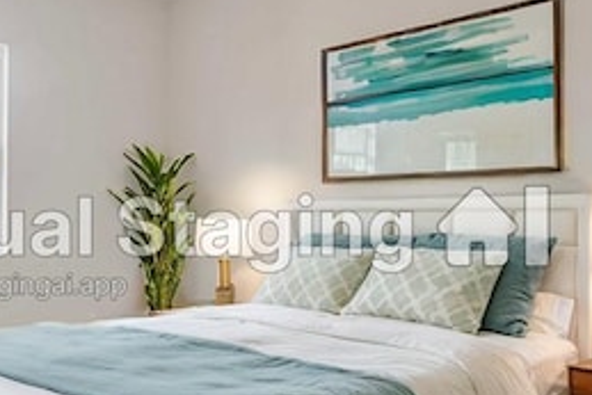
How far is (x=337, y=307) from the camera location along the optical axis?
3738 millimetres

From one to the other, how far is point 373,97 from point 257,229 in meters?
1.24

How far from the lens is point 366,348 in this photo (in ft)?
9.63

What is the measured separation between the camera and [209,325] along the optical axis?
344 cm

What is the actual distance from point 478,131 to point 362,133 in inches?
29.2

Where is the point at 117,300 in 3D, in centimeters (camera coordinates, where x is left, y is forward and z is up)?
(137, 543, -79)

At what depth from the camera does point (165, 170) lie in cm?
574

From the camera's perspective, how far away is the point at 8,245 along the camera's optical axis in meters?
4.82

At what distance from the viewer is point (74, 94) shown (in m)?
5.24

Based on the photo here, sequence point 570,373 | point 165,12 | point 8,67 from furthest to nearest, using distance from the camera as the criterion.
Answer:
point 165,12 → point 8,67 → point 570,373

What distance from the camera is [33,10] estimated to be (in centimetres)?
499

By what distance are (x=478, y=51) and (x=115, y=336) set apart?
2.41 metres

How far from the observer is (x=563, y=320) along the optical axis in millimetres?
3510

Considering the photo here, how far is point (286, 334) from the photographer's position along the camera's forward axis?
3231 mm

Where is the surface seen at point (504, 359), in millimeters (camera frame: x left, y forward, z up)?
(-779, 2901, -627)

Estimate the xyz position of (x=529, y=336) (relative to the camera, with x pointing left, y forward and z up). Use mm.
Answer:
(-1004, 3354, -620)

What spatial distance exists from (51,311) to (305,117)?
2.23m

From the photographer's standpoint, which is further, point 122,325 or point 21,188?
point 21,188

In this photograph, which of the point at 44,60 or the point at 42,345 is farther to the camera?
the point at 44,60

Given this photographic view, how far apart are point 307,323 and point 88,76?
2875 millimetres

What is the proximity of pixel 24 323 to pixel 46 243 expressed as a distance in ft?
1.92

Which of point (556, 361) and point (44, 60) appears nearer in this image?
point (556, 361)

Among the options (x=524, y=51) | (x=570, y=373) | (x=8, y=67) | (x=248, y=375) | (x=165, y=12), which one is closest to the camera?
(x=248, y=375)
